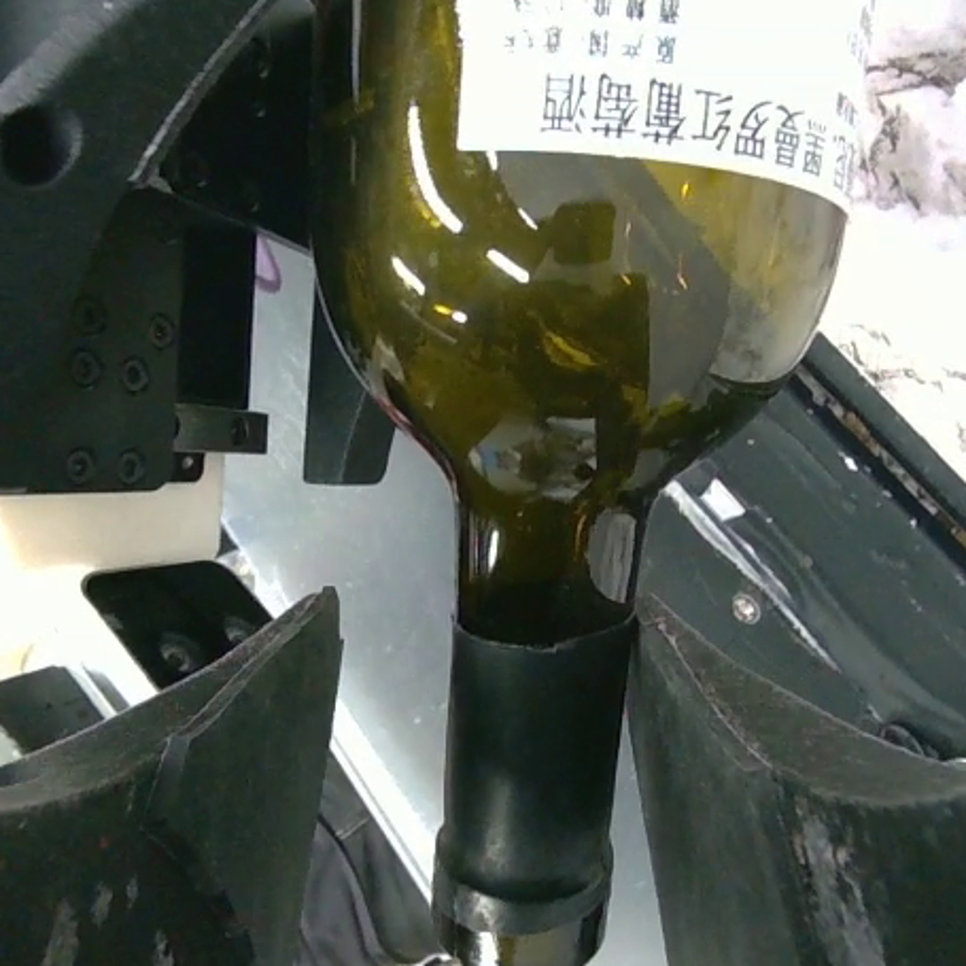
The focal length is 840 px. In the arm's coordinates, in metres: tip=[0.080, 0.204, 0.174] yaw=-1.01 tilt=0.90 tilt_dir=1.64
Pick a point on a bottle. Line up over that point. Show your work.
Bottle: at (582, 187)
Where the gripper would land: (903, 380)
Gap right in the picture ~ 0.030 m, ignoring height (the point only appears left of the landing spot because of the viewpoint)
Gap up in the picture ~ 0.074 m
Picture right, in the arm's axes = (cos(yaw), sin(yaw)) = (cos(-1.01), sin(-1.01)) = (0.532, -0.847)
Picture up, in the arm's axes = (-sin(yaw), cos(yaw)) = (0.847, 0.532)
Move = gap right * picture right + gap up * picture up = 0.030 * (0.532, -0.847) + 0.074 * (0.847, 0.532) = (0.079, 0.014) m
New position = tip + move = (0.080, 0.204) + (0.079, 0.014) = (0.159, 0.218) m
Length of the move = sqrt(0.079**2 + 0.014**2) = 0.080 m
Lined up before the move (within 0.02 m)? 0.080 >= 0.02, so no
